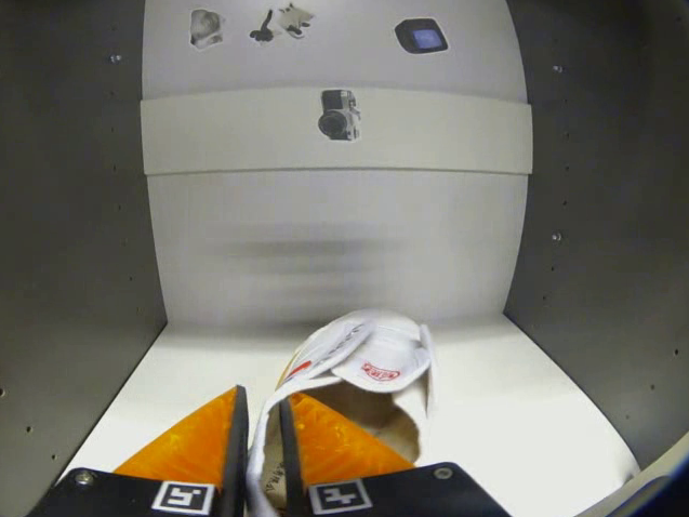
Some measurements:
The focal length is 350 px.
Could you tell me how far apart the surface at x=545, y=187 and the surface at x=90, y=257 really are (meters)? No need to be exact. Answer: 0.33 meters
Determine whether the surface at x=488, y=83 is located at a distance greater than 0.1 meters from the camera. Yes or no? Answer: yes
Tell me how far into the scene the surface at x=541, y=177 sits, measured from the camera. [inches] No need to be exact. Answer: 10 inches
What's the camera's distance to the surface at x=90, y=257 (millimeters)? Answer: 165 millimeters
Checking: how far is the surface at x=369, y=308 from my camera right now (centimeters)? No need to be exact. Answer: 30 centimeters
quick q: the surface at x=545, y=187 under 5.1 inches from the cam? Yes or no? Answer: no
